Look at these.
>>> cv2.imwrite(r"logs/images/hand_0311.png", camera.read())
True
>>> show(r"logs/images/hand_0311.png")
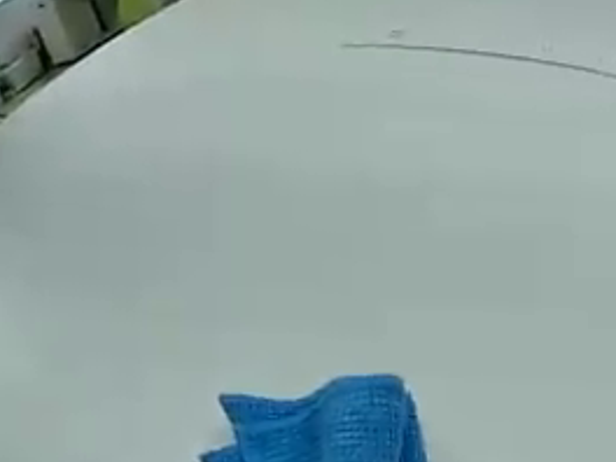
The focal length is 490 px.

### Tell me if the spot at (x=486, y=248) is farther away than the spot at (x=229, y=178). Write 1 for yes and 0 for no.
0

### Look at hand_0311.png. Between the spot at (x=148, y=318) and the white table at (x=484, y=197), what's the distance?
163 mm

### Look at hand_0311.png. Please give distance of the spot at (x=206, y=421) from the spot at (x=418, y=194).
141 mm

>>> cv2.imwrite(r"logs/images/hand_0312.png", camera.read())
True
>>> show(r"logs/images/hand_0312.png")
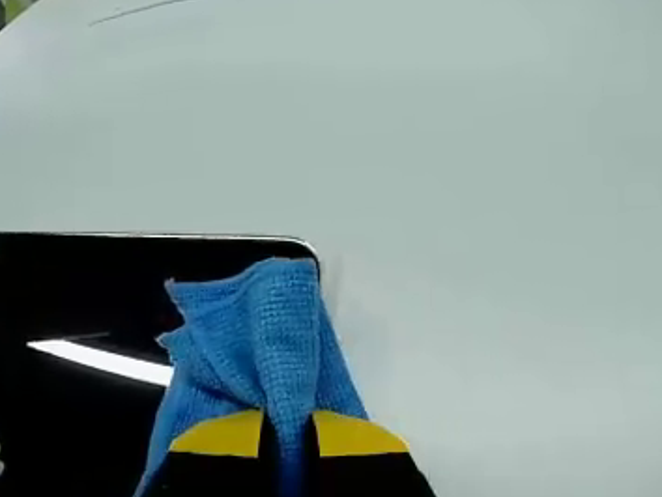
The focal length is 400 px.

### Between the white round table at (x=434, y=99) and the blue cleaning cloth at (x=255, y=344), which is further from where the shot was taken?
the white round table

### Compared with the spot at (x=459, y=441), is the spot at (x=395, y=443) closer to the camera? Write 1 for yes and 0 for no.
1

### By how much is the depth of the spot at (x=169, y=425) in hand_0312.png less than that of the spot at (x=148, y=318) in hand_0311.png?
93 mm

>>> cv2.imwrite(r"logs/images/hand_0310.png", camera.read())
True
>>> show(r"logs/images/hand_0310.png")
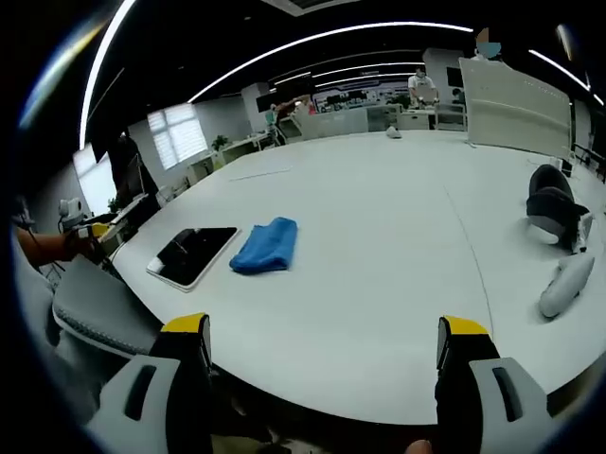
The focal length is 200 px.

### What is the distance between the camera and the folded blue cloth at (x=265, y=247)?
276 mm

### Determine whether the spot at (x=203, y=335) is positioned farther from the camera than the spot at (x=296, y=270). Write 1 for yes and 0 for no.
0

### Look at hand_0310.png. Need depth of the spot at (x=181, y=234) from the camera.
442 mm

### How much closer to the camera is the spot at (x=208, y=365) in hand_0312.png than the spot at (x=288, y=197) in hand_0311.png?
135 mm

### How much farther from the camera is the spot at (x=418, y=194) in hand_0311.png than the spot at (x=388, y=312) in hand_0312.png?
75 mm

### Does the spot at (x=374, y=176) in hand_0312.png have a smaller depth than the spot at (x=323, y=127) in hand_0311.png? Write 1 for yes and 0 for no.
1

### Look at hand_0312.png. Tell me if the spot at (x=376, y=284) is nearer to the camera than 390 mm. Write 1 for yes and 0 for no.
1

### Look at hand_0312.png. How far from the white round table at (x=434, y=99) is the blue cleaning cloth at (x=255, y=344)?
190 mm

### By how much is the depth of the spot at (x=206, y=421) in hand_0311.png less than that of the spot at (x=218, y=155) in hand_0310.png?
3676 mm

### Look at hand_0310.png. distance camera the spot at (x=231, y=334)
185 mm

